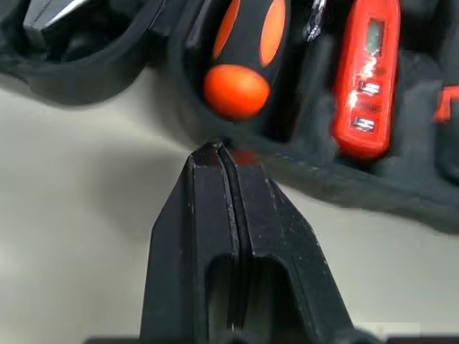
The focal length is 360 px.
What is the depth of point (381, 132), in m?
0.106
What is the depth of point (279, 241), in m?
0.062
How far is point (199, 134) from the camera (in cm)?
11.1
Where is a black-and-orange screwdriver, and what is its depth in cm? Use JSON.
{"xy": [253, 33], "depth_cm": 11.3}
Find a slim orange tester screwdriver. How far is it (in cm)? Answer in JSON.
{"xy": [368, 64], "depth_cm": 11.7}
